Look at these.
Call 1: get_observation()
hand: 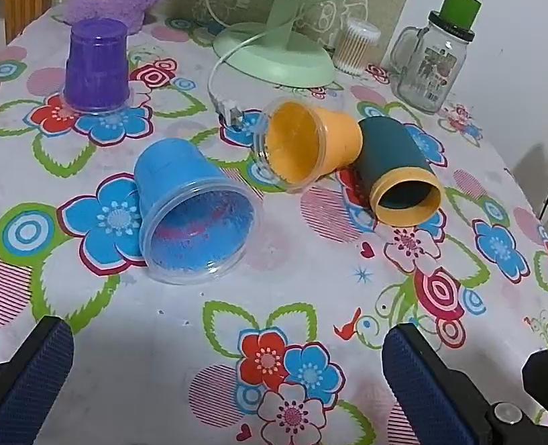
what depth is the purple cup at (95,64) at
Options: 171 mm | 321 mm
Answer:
321 mm
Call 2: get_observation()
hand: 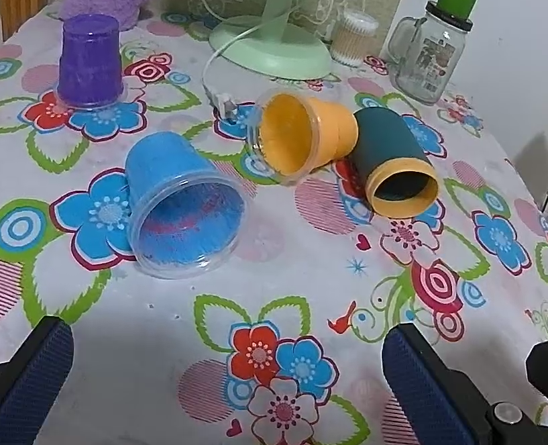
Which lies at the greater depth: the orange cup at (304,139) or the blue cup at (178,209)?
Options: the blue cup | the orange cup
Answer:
the orange cup
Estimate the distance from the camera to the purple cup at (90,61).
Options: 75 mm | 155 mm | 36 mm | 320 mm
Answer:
320 mm
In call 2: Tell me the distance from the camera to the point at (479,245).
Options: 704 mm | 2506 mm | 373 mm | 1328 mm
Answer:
373 mm
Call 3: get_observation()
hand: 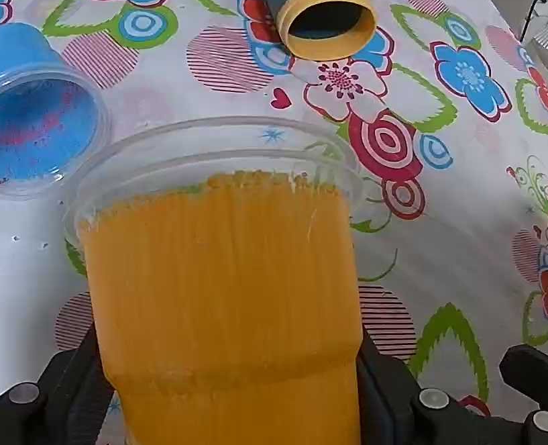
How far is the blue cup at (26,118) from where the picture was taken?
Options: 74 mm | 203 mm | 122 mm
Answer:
203 mm
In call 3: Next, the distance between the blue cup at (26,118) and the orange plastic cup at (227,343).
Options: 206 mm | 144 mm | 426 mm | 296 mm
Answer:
206 mm
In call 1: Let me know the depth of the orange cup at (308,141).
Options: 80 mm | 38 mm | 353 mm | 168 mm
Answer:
353 mm
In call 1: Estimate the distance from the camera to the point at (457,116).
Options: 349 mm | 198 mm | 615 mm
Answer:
615 mm
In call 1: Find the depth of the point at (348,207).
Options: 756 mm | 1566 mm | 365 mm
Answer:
365 mm
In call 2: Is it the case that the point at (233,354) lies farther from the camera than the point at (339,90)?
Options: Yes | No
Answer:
No
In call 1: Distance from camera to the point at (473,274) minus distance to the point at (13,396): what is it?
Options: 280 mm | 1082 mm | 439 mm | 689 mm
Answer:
280 mm
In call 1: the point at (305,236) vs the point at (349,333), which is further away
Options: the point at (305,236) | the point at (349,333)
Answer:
the point at (305,236)
